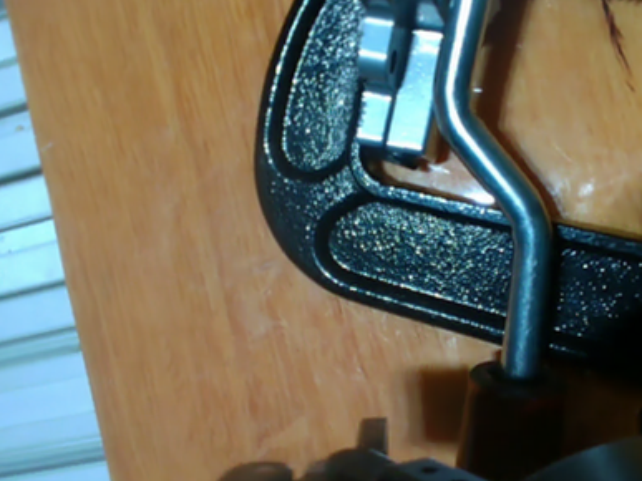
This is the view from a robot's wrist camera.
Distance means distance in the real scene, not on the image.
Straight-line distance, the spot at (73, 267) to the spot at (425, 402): 15 cm.
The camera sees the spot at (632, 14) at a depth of 24 cm.
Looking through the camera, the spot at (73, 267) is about 31 cm away.
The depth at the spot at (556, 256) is 24 cm.
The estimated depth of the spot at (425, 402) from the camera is 27 cm.
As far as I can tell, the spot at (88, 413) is 31 cm from the camera.
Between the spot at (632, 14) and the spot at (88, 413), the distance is 25 cm.
